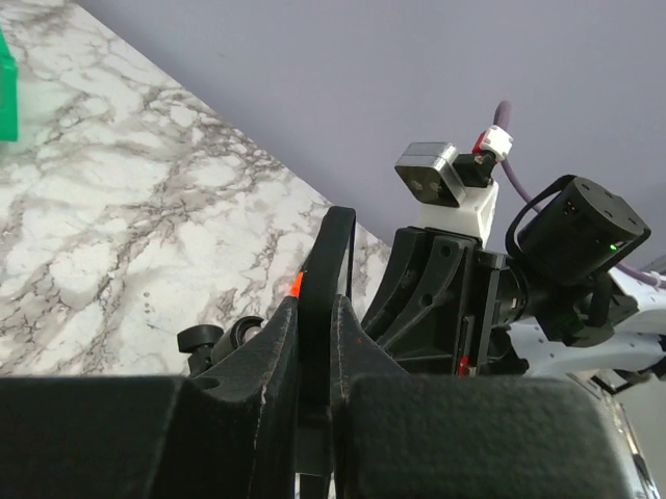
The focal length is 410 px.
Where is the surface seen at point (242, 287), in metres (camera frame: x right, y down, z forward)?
(-0.110, 0.039, 0.481)

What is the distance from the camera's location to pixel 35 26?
21.84 inches

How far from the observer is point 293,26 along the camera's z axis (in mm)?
612

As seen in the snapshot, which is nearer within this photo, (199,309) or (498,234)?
(199,309)

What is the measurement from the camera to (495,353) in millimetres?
431

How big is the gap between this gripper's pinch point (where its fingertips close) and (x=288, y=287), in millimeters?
380

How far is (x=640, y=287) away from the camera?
1.250ft

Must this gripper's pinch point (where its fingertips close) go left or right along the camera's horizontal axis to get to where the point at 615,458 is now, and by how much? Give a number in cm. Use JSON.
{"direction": "right", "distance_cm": 2.7}

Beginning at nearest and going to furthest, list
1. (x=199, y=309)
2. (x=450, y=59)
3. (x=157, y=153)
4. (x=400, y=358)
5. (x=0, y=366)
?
1. (x=400, y=358)
2. (x=0, y=366)
3. (x=199, y=309)
4. (x=157, y=153)
5. (x=450, y=59)

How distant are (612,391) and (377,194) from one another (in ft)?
2.332

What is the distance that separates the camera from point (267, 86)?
2.199 feet

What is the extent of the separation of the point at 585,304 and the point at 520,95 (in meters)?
0.380

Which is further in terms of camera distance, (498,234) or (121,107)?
(498,234)

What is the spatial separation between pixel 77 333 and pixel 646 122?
0.736 metres

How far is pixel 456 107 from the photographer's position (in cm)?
61.5

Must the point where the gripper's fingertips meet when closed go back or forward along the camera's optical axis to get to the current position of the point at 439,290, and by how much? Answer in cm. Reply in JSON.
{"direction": "forward", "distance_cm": 9.9}

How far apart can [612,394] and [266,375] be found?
1057mm

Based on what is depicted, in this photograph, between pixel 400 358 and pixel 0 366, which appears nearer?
pixel 400 358

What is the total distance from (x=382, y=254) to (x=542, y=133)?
0.310 meters

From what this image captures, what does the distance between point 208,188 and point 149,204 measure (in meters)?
0.095

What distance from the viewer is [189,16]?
25.34 inches

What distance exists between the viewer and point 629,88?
550 mm

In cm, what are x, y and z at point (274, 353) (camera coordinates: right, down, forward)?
(-1.4, 2.2, 9.2)

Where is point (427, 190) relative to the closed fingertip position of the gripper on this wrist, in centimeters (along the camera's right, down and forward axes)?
(7.0, -6.3, 13.5)

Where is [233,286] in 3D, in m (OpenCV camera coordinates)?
(-0.119, 0.037, 0.473)

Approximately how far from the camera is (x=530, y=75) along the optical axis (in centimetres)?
57.0

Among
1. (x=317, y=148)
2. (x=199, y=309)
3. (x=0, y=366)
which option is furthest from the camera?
(x=317, y=148)
